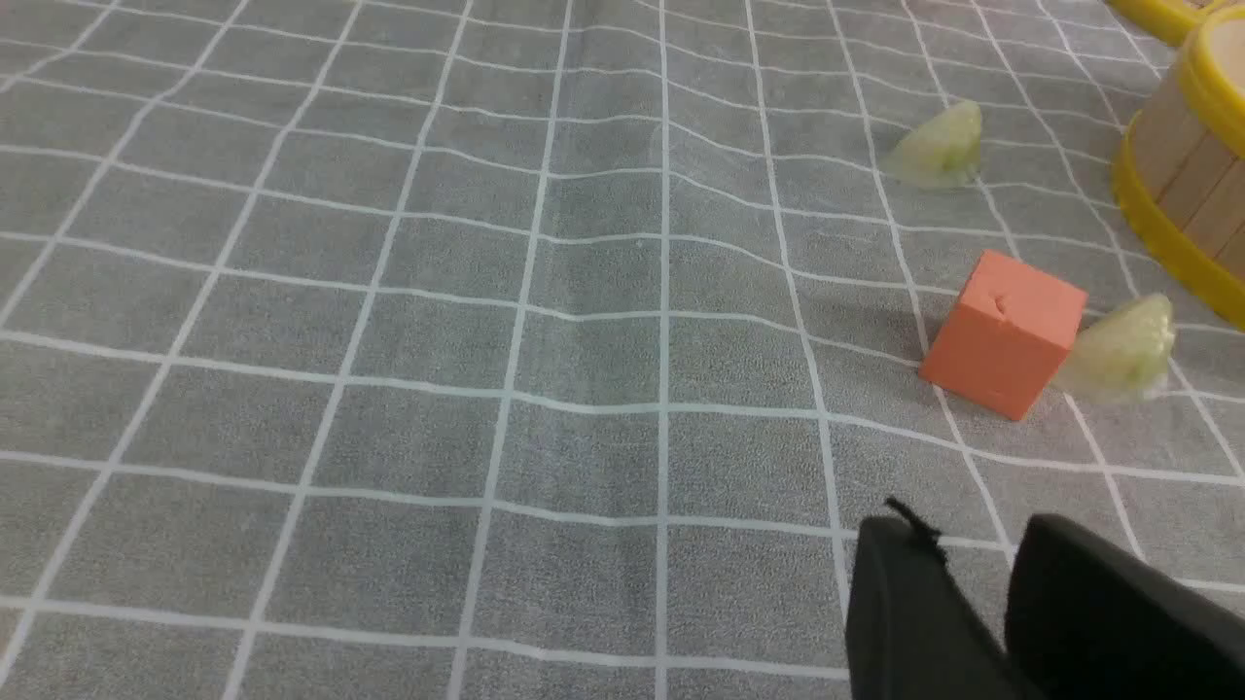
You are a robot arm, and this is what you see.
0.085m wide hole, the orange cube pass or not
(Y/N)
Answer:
Y
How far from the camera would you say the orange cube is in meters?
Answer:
0.271
